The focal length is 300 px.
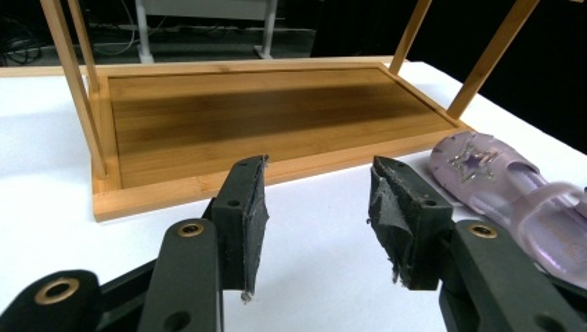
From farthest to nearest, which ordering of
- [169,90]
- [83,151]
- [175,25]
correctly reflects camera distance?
[175,25] > [169,90] > [83,151]

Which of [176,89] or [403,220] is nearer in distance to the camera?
[403,220]

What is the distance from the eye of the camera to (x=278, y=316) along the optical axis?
19.5 cm

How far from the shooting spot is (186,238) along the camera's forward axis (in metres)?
0.068

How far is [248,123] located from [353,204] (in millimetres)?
146

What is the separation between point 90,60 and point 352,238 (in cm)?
31.2

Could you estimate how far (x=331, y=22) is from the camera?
71.39 inches

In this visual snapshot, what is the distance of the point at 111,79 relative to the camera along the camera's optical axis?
0.348 metres

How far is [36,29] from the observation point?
146.1cm

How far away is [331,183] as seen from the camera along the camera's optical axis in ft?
0.979

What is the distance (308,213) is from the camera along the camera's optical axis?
26.4 centimetres

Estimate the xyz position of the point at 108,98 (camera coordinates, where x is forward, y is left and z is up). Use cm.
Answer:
(31.8, 19.7, 7.2)

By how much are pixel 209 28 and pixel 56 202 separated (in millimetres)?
2174

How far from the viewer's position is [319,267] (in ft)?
0.745

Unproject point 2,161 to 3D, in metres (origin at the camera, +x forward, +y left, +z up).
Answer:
(0.241, 0.235, 0.004)

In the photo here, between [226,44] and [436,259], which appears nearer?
[436,259]

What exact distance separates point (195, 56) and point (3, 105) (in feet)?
5.456

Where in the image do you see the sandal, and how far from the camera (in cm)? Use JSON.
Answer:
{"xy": [506, 187], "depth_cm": 26.5}
